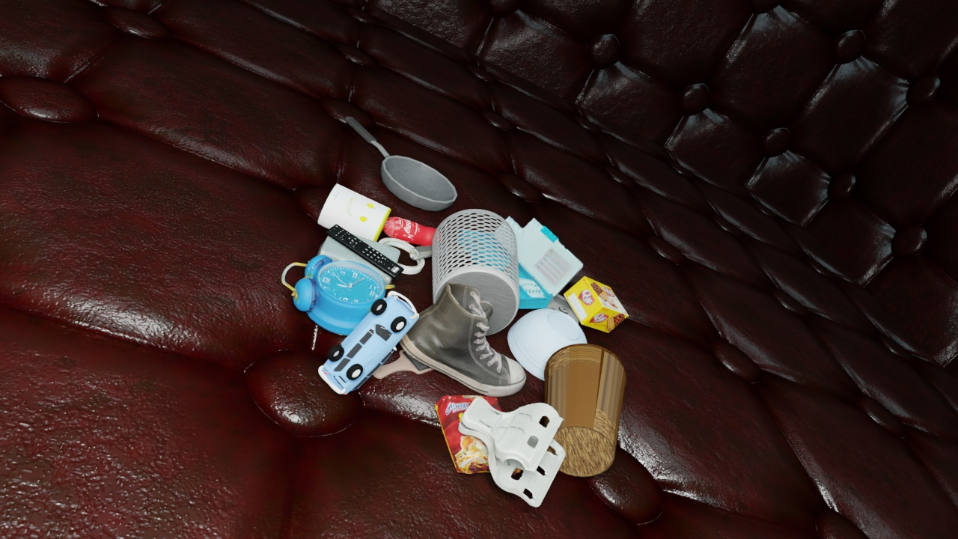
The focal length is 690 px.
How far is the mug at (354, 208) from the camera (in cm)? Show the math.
Edge pixels: (324, 202), (382, 229)
Actual size across the line of sight ≈ 11.3 cm
Apparent size = sqrt((382 - 324)^2 + (229 - 202)^2) = 64 px
Depth = focal length * actual size / apparent size = 690 * 11.3 / 64 = 121.8 cm
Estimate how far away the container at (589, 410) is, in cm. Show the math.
Edge pixels: (584, 344), (584, 477)
Actual size across the line of sight ≈ 20.2 cm
Apparent size = 477 - 344 = 133 px
Depth = focal length * actual size / apparent size = 690 * 20.2 / 133 = 104.8 cm
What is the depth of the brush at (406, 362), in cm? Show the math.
Edge pixels: (373, 376), (432, 369)
Actual size across the line of sight ≈ 8.8 cm
Apparent size = sqrt((432 - 373)^2 + (376 - 369)^2) = 59 px
Depth = focal length * actual size / apparent size = 690 * 8.8 / 59 = 102.9 cm
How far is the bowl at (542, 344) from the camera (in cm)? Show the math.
Edge pixels: (518, 362), (571, 316)
Actual size across the line of sight ≈ 12.4 cm
Apparent size = sqrt((571 - 518)^2 + (362 - 316)^2) = 70 px
Depth = focal length * actual size / apparent size = 690 * 12.4 / 70 = 122.2 cm
